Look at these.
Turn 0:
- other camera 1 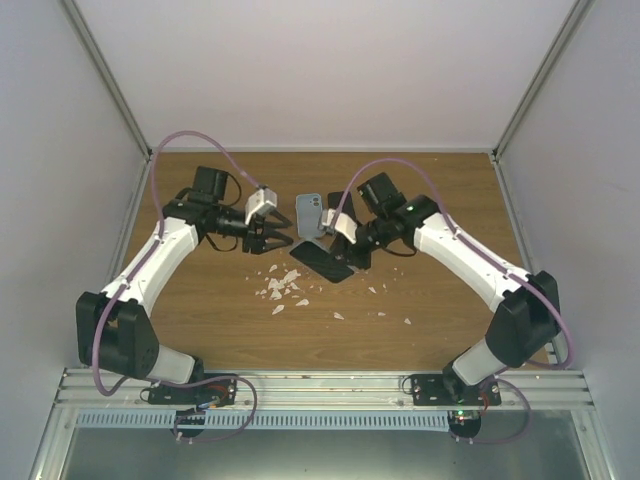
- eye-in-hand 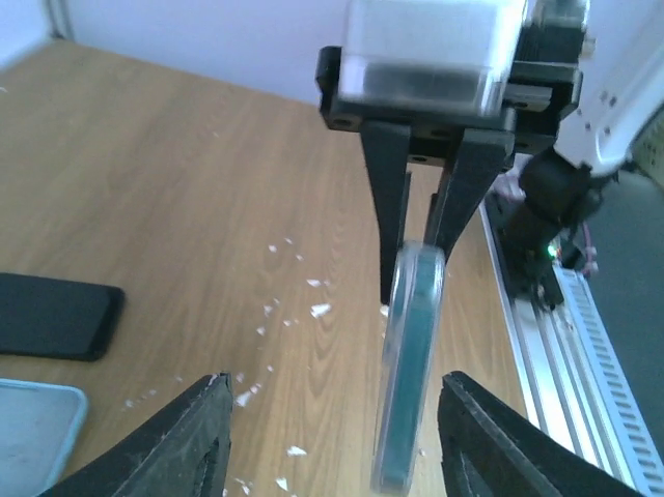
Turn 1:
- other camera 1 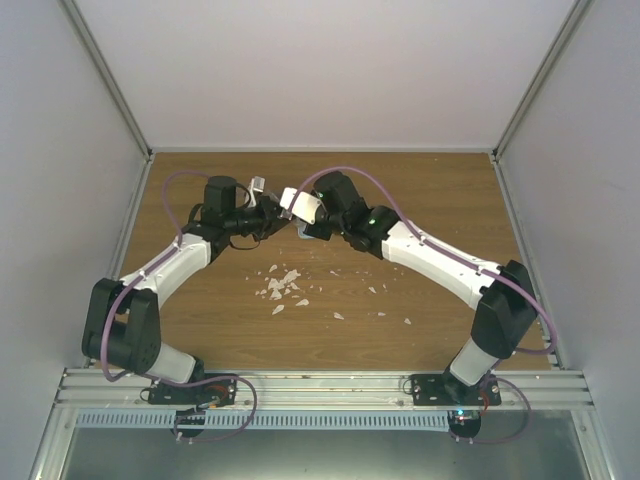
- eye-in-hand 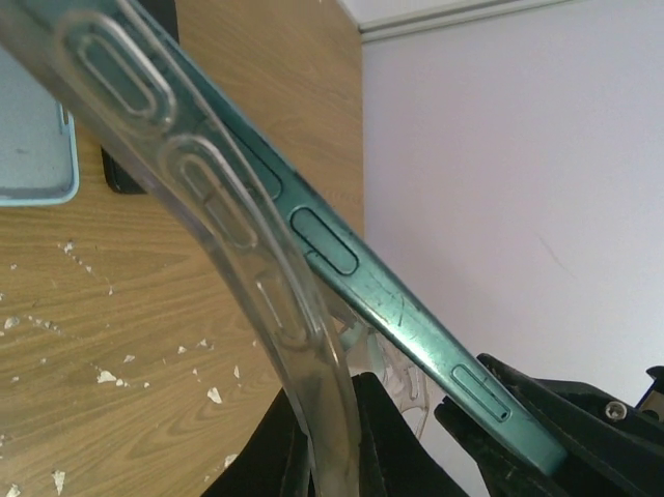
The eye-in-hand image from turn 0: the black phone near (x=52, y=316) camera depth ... 334 mm
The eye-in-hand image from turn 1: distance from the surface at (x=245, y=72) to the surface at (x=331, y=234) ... 375 mm
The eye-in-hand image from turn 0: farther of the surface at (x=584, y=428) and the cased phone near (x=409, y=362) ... the surface at (x=584, y=428)
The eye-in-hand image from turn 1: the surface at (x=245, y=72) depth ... 392 mm
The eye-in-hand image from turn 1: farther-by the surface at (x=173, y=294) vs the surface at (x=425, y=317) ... 233 mm
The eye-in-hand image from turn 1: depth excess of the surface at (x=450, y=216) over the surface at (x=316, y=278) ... 652 mm
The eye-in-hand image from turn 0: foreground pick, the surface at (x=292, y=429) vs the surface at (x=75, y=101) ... the surface at (x=292, y=429)
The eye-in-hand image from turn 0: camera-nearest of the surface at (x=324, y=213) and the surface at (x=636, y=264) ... the surface at (x=324, y=213)
